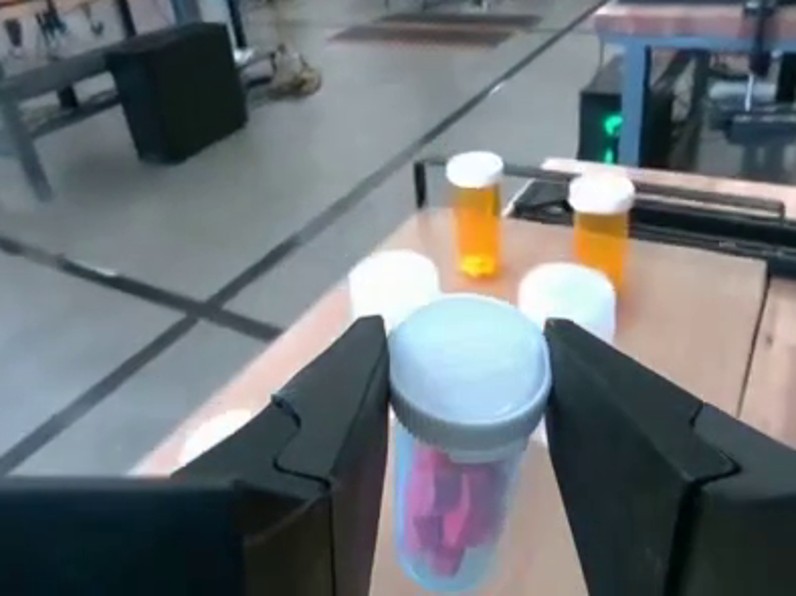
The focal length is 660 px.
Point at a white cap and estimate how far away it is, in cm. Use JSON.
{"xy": [467, 346], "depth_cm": 9.9}
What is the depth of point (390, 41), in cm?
430.2
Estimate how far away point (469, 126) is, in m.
2.970
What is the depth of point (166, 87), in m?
2.835
